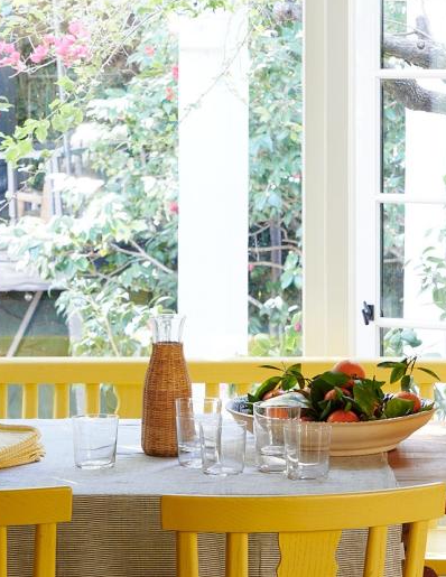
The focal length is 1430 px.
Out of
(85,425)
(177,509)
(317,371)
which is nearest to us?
(177,509)

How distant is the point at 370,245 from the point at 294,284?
0.22m

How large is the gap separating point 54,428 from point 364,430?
0.68 m

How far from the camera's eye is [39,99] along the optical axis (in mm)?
3653

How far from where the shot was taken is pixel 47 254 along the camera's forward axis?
12.1 ft

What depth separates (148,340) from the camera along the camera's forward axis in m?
3.70

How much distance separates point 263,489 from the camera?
2406 mm

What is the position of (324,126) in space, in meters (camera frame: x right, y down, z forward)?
(0.26, -0.41, 3.59)

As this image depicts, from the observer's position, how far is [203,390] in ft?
11.7

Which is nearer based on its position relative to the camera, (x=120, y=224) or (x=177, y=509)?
(x=177, y=509)

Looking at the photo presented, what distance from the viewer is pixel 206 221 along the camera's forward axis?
366 cm

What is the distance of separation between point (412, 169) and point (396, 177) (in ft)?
0.16

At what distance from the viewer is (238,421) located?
2718 millimetres

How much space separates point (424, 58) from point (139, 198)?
810mm

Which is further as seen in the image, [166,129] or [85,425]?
[166,129]

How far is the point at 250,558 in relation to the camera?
2.35 metres

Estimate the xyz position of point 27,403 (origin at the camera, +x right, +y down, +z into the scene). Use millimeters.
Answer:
(-472, 276, 3542)

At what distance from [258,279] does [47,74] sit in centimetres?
75

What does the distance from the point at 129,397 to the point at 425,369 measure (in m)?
0.80

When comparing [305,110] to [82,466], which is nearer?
[82,466]

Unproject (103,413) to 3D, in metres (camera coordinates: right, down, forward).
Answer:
(-0.31, 0.32, 3.81)

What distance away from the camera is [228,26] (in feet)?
11.8

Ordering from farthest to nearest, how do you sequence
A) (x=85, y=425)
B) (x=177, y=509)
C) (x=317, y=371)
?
(x=317, y=371) → (x=85, y=425) → (x=177, y=509)
